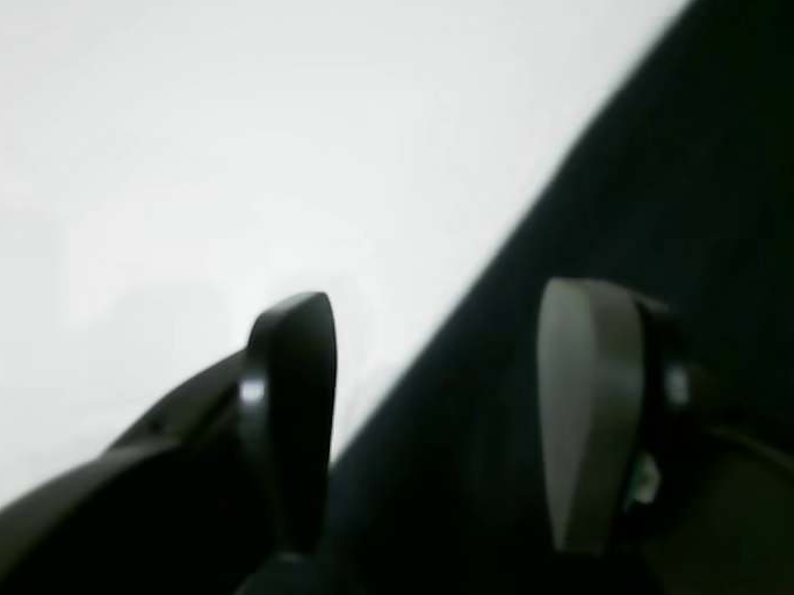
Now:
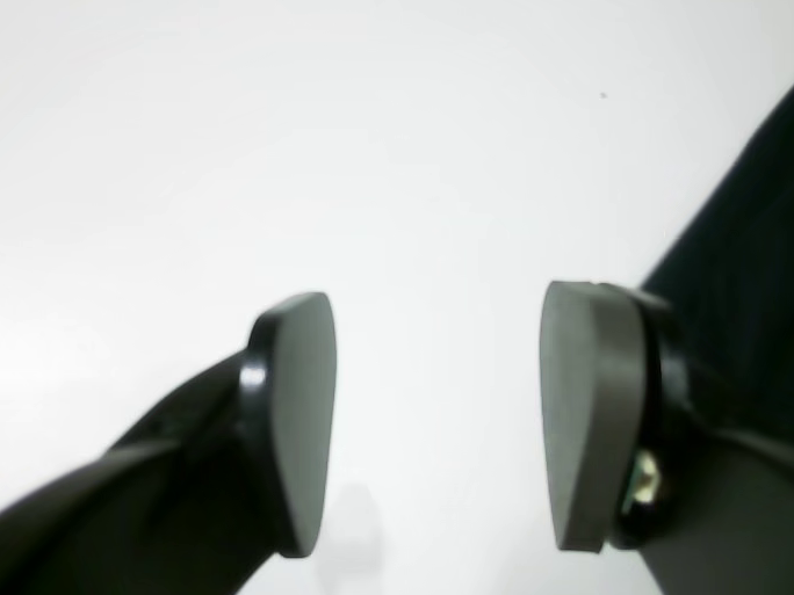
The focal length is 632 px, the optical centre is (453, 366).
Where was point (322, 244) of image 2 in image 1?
[34, 13]
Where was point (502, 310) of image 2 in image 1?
[353, 108]
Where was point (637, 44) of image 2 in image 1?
out of view
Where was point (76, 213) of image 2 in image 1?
out of view
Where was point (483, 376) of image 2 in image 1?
[335, 213]
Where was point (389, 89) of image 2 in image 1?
out of view
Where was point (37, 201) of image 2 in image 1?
out of view
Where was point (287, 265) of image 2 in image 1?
out of view
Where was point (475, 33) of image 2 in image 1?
out of view
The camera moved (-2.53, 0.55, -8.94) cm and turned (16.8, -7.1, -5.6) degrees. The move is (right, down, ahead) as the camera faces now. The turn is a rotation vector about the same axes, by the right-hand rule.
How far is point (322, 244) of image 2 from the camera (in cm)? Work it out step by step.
Match in image 1: (34, 13)
Lens distortion: small
Corrected for the turn = (34, 13) rotated by (-16.8, 7.1, 5.6) degrees = (198, 213)
Shift in x = 198 − 322 = -124 px
Pixels from centre = 198 − 453 = -255 px
Depth = (focal length × move right − pixels from centre × move ahead) ÷ shift = (632 × (-2.53) − (-255) × (-8.94)) ÷ (-124) = (-1598.96 − 2279.7) ÷ (-124) = -3878.66 ÷ (-124) = 31.3 cm
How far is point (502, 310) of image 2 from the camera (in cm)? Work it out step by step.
Match in image 1: (353, 108)
Lens distortion: small
Corrected for the turn = (353, 108) rotated by (-16.8, 7.1, 5.6) degrees = (452, 304)
Shift in x = 452 − 502 = -50 px
Pixels from centre = 452 − 453 = -1 px
Depth = (focal length × move right − pixels from centre × move ahead) ÷ shift = (632 × (-2.53) − (-1) × (-8.94)) ÷ (-50) = (-1598.96 − 8.94) ÷ (-50) = -1607.9 ÷ (-50) = 32.2 cm
